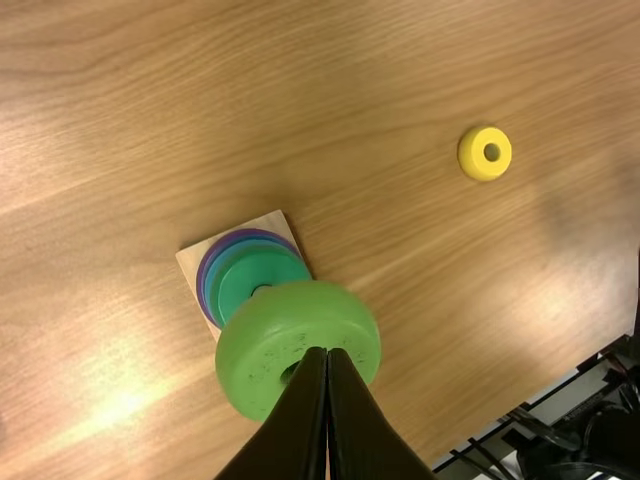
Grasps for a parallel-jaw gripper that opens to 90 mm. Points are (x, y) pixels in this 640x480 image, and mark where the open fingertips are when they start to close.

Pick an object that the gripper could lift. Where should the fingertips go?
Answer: [[470, 118], [487, 191]]

